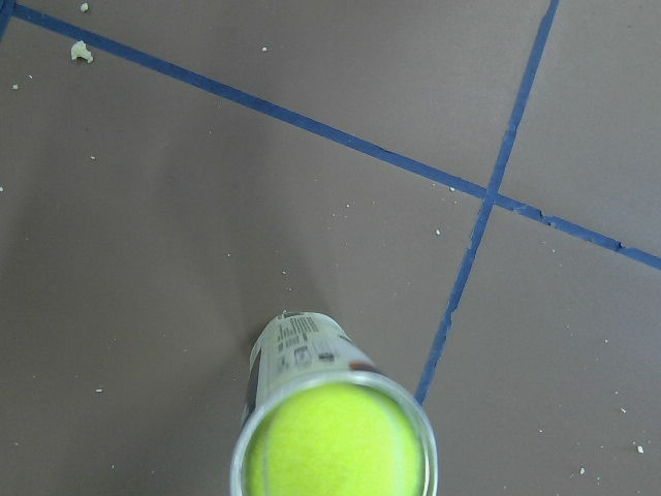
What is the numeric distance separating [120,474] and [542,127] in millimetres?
439

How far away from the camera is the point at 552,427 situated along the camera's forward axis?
40.9 cm

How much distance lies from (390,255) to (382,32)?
7.11 inches

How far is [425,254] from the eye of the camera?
394mm

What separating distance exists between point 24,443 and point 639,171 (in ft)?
1.791

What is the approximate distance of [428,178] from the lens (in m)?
0.394

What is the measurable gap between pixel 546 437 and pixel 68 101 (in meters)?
0.470

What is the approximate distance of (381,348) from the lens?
0.390m

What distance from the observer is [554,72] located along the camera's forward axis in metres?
0.407

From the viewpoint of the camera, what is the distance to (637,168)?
41.8 centimetres

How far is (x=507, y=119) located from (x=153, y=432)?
379 mm

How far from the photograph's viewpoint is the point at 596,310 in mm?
413

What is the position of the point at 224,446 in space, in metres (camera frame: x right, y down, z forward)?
(-0.083, 0.153, 0.375)

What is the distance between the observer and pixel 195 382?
1.220 feet

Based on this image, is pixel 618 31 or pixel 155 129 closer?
pixel 155 129

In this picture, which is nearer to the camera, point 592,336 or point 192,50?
point 192,50

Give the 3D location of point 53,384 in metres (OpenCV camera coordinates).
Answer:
(-0.208, 0.100, 0.359)

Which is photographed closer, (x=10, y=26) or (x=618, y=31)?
(x=10, y=26)

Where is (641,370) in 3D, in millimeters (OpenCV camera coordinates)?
(273, 105, 419)

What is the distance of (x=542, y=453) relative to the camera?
408 mm

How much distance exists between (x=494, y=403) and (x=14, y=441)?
375 mm
